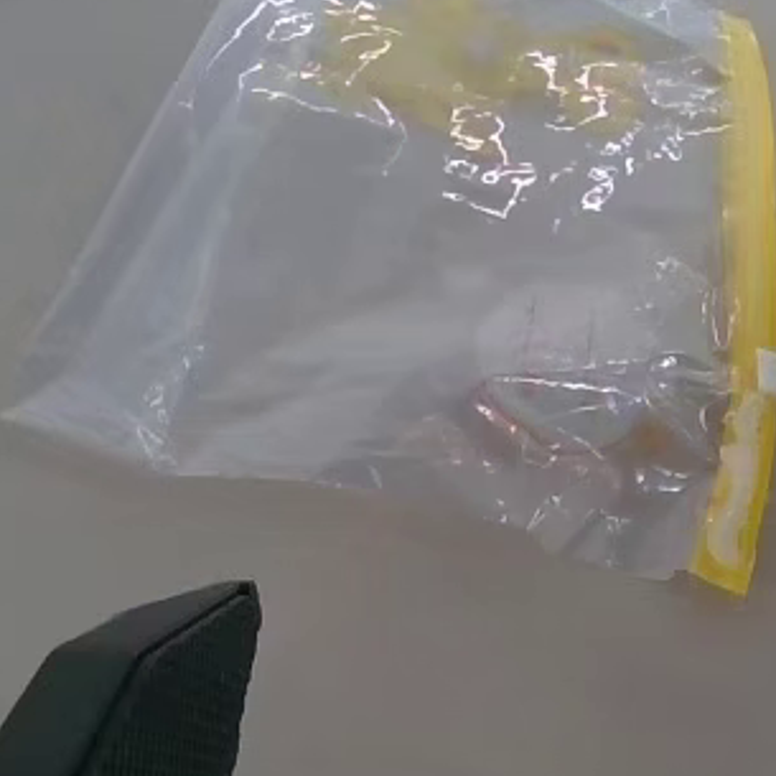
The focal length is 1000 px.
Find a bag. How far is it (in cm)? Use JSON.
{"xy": [433, 242], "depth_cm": 21.8}
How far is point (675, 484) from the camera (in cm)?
18.5
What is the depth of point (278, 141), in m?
0.231
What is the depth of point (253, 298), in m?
0.199
